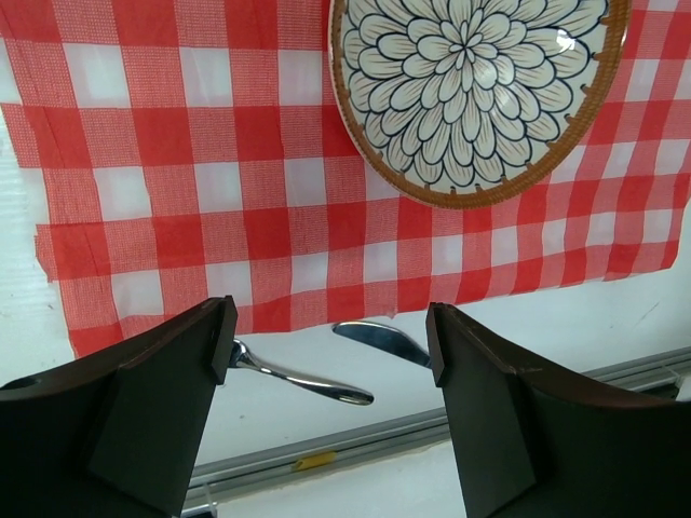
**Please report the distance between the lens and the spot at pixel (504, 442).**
84 millimeters.

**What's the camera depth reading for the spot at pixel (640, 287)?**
464 millimeters.

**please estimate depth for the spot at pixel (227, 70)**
242 millimeters.

